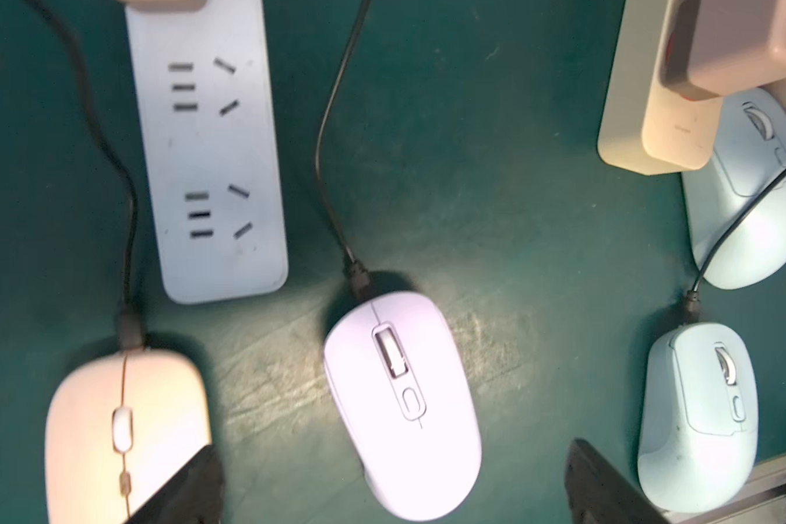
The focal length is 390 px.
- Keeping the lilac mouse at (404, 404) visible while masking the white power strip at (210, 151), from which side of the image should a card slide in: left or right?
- left
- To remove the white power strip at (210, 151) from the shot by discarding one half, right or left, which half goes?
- left
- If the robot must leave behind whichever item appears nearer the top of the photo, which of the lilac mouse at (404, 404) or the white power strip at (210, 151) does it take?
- the lilac mouse
